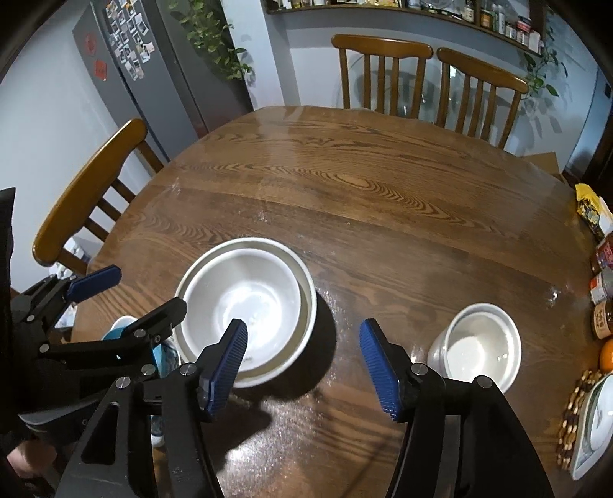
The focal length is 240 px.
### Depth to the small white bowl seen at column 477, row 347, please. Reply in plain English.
Roughly 18 centimetres.

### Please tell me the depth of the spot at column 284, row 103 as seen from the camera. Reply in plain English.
Its depth is about 113 centimetres.

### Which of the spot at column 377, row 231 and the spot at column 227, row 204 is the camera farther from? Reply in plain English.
The spot at column 227, row 204.

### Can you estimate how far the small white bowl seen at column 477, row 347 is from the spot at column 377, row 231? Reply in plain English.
About 18 centimetres apart.

